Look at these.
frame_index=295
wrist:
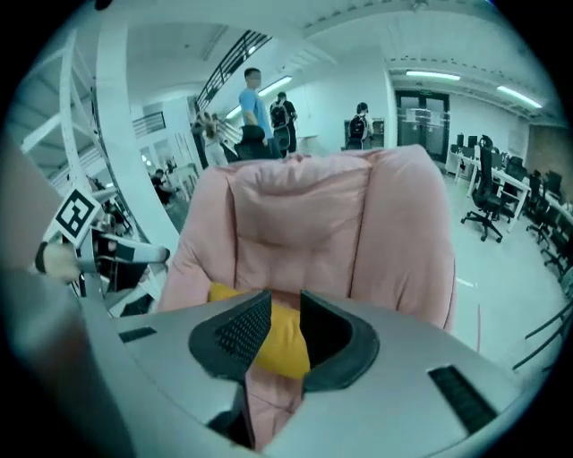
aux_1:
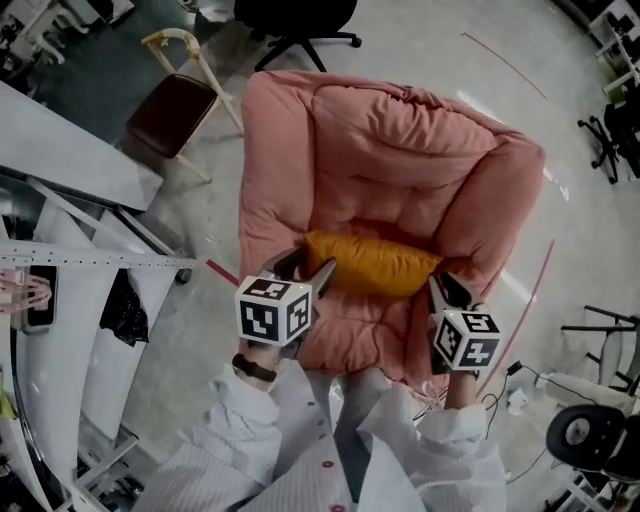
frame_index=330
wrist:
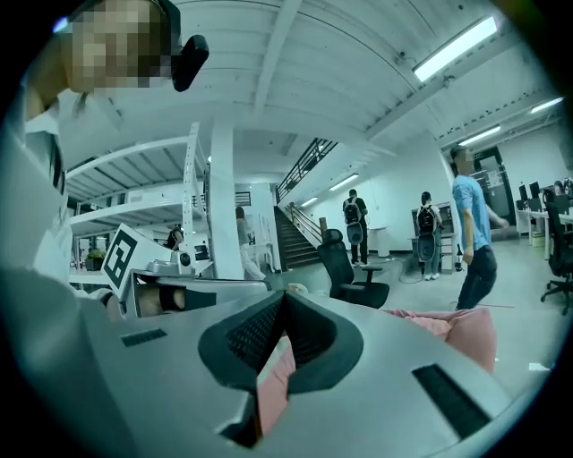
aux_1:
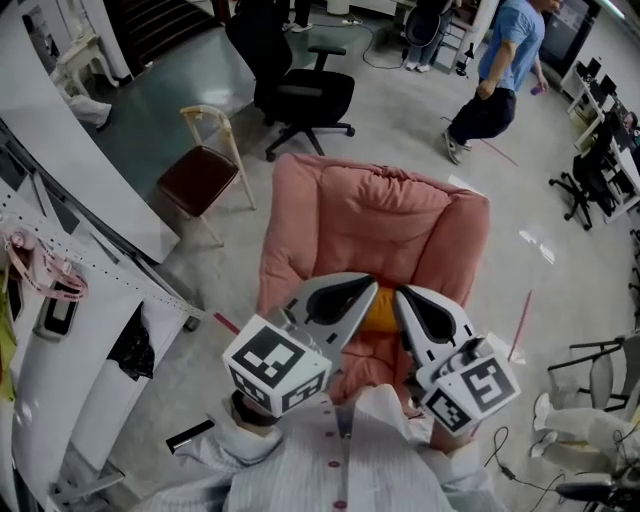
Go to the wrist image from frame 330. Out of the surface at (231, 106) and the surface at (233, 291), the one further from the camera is the surface at (231, 106).
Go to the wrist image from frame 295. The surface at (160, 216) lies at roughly 0.83 m from the camera.
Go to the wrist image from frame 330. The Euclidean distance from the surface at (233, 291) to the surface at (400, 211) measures 3.63 m.
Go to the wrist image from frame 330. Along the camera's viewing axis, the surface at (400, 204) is 2.52 m out.
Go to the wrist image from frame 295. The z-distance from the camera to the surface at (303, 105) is 2.61 m.
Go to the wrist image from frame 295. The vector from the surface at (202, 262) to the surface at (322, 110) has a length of 3.64 m.
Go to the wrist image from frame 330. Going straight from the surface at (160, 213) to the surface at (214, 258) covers 0.60 m.
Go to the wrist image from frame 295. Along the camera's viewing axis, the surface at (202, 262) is 0.32 m out.
